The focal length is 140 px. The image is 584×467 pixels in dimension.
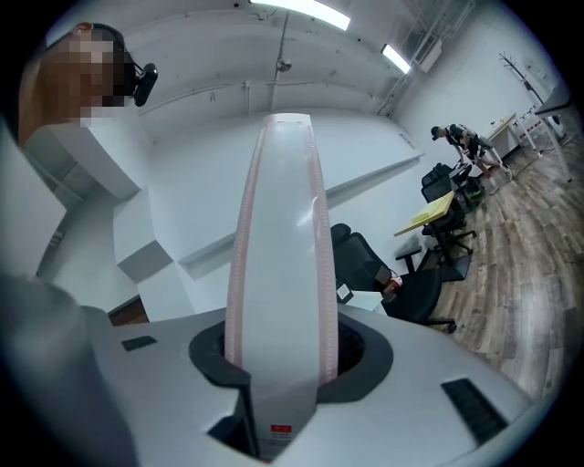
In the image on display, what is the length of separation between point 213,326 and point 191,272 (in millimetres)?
1206

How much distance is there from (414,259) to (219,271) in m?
2.303

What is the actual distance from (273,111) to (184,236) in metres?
2.121

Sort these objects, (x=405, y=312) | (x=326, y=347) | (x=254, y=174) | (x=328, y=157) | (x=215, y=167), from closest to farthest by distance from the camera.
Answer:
1. (x=326, y=347)
2. (x=254, y=174)
3. (x=405, y=312)
4. (x=215, y=167)
5. (x=328, y=157)

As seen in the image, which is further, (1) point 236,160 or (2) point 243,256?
(1) point 236,160

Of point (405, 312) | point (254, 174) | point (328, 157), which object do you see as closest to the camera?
point (254, 174)

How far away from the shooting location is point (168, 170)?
1.027 meters

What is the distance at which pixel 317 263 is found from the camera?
0.074m

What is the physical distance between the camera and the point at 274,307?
6.5cm

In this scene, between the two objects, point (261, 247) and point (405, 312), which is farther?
point (405, 312)

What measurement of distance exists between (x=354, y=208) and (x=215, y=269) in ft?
5.094

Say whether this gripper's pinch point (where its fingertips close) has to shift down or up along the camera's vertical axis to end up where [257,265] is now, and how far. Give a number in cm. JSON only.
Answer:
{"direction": "up", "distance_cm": 3.5}

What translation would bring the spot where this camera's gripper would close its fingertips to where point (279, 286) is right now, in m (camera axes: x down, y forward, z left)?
(-0.025, -0.038, -0.001)

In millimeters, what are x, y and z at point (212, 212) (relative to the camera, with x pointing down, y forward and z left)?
(-160, 997, 626)

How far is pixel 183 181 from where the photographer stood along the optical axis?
1029 millimetres

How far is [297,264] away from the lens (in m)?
0.073

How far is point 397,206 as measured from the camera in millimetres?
1733

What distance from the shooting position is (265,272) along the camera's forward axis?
0.230 ft

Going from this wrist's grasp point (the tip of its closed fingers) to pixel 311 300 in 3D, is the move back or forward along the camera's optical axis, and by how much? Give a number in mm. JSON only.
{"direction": "back", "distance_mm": 40}

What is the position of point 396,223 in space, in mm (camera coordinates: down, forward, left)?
(-113, 1606, -1431)

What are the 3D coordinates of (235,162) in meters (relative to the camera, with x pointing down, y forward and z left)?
(-0.679, 1.209, 0.541)

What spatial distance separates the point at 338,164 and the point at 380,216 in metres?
0.843

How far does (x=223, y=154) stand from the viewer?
1.219 metres

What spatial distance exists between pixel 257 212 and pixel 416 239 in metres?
2.425

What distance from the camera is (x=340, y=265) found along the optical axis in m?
1.094

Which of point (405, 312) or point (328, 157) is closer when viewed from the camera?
point (405, 312)

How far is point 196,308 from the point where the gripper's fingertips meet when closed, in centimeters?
101.6
